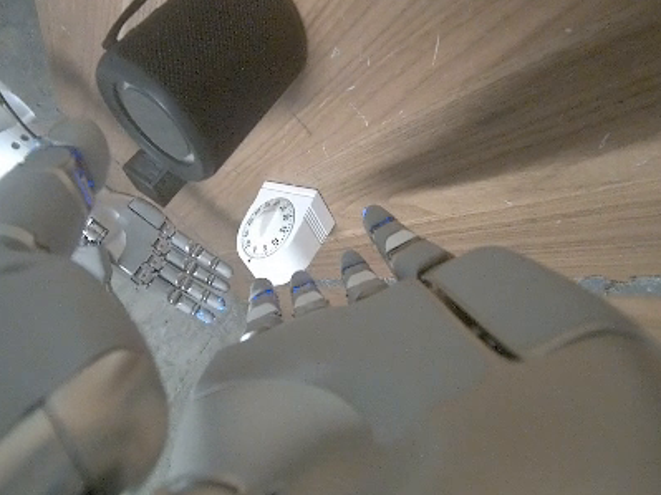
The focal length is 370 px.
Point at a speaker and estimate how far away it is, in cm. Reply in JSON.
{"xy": [202, 67], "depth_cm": 19.2}
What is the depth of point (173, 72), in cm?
18.4
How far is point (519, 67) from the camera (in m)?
0.171
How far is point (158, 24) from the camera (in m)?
0.191
